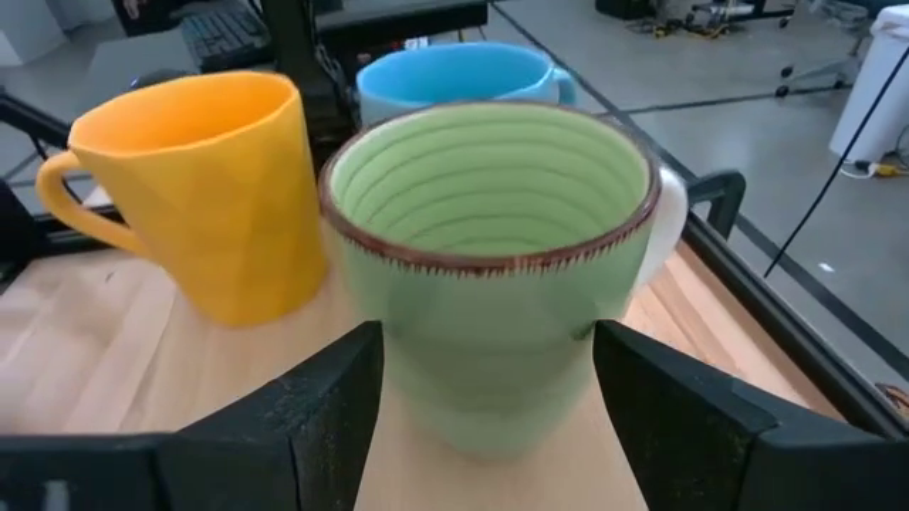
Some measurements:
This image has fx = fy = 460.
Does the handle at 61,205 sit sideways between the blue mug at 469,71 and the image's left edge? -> yes
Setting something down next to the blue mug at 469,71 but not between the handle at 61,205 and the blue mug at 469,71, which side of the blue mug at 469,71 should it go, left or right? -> right
